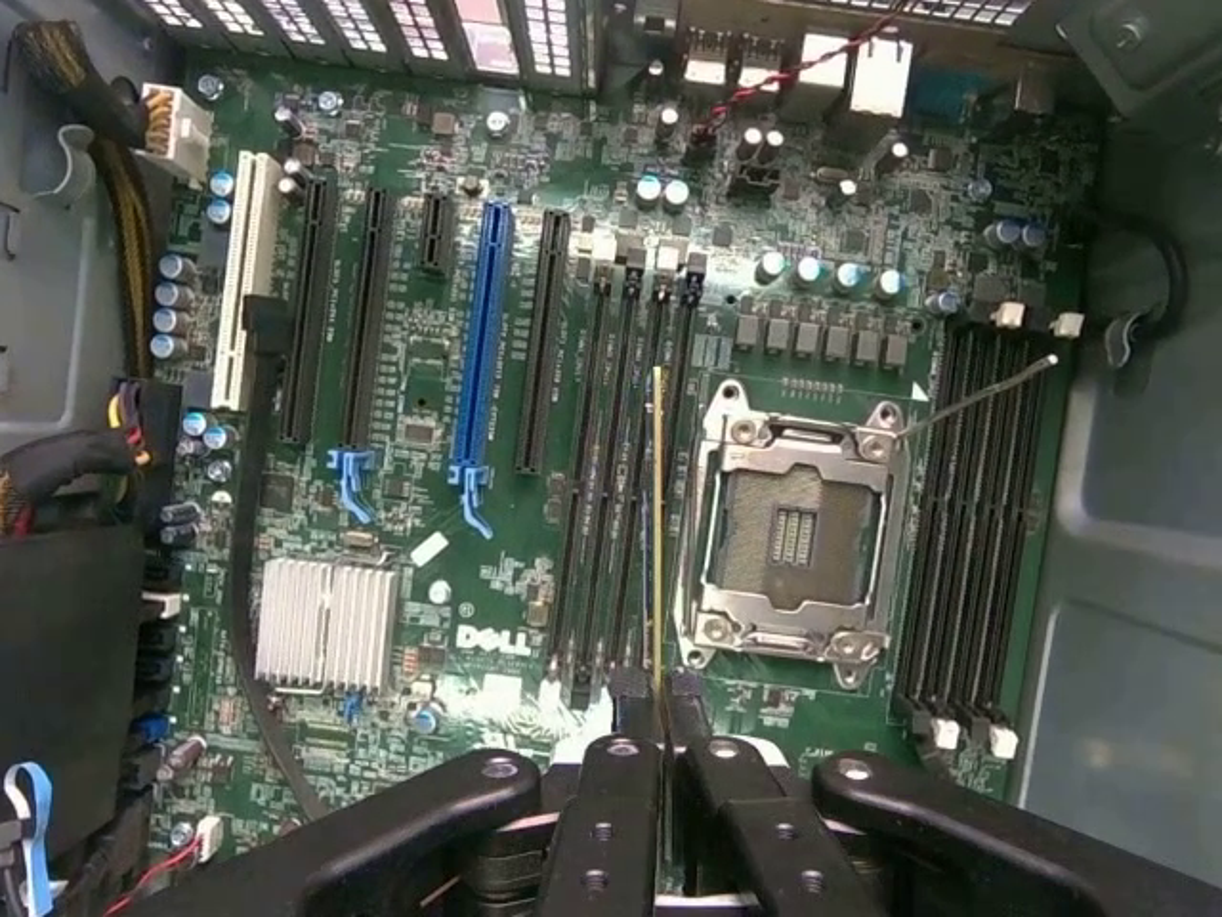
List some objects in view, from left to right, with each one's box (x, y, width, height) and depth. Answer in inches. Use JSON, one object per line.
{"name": "black cable", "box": [0, 430, 137, 105], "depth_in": 7.7}
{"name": "black cable", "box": [11, 19, 151, 357], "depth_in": 7.6}
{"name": "black cable", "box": [50, 844, 61, 73], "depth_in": 9.2}
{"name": "black cable", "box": [118, 382, 23, 48], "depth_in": 9.2}
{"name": "white power connector", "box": [137, 84, 77, 103], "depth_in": 9.5}
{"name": "green motherboard", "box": [157, 57, 941, 797], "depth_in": 10.0}
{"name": "white power connector", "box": [197, 814, 28, 50], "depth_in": 10.4}
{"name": "black cable", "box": [223, 296, 105, 524], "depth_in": 9.5}
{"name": "silver heatsink", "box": [256, 558, 143, 134], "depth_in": 10.2}
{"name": "black cable", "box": [1090, 210, 101, 132], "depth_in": 9.0}

